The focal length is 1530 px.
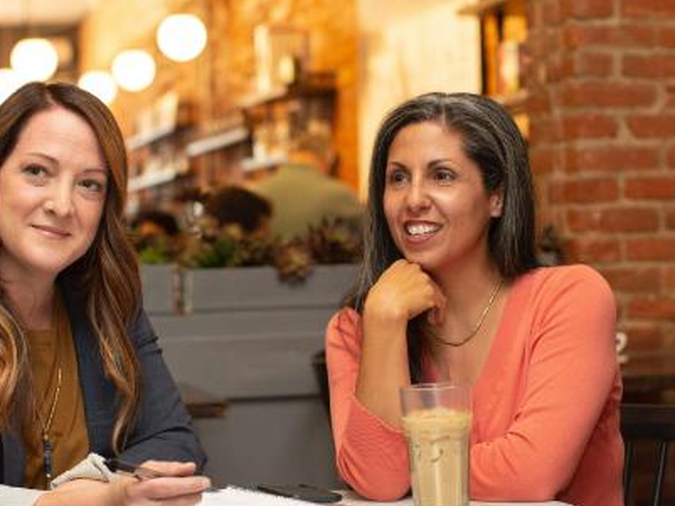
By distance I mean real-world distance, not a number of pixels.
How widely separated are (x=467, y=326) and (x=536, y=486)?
1.36 feet

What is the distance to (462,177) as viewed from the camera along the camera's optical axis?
2.56m

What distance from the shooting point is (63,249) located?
7.63ft

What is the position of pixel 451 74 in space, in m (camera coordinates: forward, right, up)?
(6.28, 0.47, 0.73)

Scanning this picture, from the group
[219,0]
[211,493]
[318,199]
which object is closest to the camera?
[211,493]

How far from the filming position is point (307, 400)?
159 inches

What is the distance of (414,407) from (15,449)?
0.62 metres

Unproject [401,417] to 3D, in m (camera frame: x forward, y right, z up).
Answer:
(2.15, 0.09, -0.23)

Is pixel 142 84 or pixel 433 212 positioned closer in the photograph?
pixel 433 212

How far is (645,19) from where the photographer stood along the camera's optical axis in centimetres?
448

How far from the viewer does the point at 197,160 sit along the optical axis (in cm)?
1193

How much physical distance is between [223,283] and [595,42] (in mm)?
1322

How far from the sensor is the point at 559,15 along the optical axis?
14.7 ft

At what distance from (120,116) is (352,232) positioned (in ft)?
34.4

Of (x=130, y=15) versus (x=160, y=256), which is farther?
(x=130, y=15)

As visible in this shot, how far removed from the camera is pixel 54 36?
55.6 feet

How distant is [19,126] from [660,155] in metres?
2.56

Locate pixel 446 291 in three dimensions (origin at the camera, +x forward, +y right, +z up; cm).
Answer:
(257, 18, -7)

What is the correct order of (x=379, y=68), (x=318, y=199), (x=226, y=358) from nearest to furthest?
(x=226, y=358) → (x=318, y=199) → (x=379, y=68)

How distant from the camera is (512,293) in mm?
2487

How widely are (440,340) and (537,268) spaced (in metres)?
0.20

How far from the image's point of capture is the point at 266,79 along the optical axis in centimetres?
880
